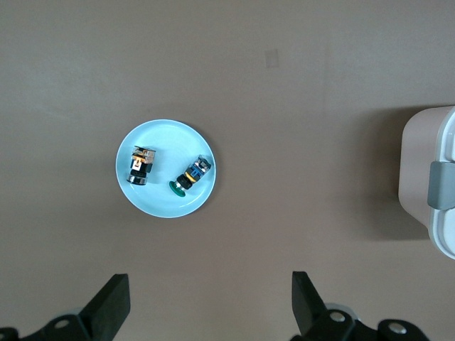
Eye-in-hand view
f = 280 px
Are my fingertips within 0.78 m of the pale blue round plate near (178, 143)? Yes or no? Yes
